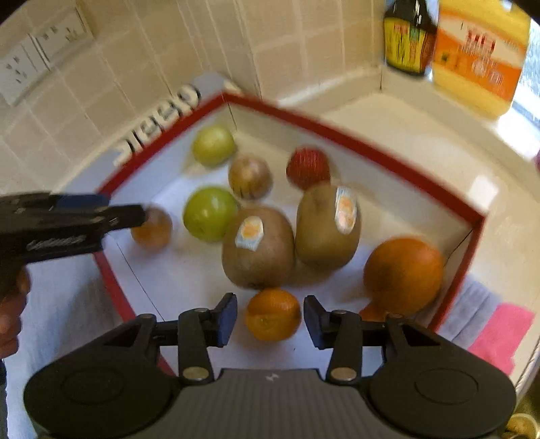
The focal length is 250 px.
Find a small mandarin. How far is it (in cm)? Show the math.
Position in the image: (272, 314)
Edges: (273, 288), (273, 341)
Apparent size = 341 - 288 = 53 px
True size ≈ 3.1 cm
Depth = focal length · true size / apparent size = 250 · 3.1 / 53 = 14.6 cm
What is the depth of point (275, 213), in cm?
18.2
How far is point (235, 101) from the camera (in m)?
0.258
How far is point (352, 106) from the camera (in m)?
0.339
